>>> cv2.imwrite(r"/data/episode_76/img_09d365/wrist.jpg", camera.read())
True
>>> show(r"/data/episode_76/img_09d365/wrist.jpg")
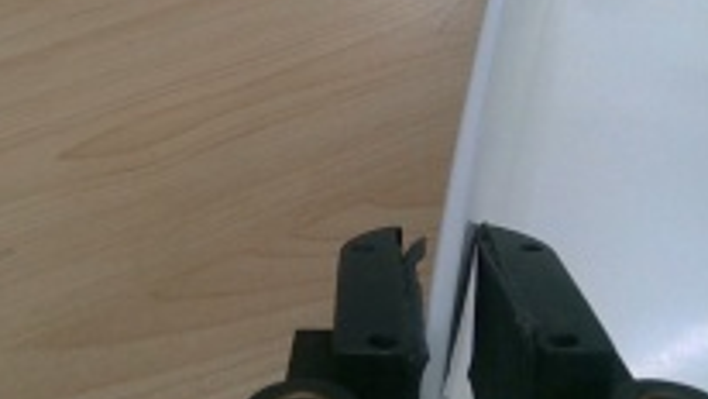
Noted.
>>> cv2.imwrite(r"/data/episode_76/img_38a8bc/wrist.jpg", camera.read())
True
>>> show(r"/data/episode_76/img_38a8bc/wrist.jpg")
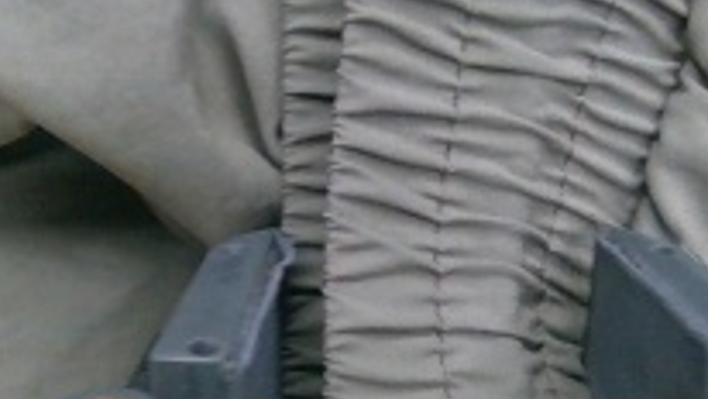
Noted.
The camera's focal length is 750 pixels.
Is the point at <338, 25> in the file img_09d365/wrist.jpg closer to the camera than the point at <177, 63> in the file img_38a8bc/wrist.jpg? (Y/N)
N

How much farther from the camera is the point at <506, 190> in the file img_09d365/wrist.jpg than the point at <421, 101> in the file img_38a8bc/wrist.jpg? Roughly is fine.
11 cm

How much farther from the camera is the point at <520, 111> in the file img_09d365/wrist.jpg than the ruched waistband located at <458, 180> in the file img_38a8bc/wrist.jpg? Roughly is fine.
12 cm

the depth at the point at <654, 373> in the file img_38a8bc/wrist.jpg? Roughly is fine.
8 cm

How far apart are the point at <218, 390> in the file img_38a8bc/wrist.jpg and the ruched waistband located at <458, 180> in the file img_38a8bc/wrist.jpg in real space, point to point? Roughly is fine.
5 cm

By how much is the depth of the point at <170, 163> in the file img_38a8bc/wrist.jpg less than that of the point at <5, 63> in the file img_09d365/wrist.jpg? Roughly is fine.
14 cm

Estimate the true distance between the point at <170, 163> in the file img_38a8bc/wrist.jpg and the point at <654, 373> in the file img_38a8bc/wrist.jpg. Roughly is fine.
7 cm

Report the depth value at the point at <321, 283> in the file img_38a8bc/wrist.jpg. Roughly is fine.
11 cm

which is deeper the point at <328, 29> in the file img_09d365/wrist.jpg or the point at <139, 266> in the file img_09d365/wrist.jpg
The point at <328, 29> in the file img_09d365/wrist.jpg

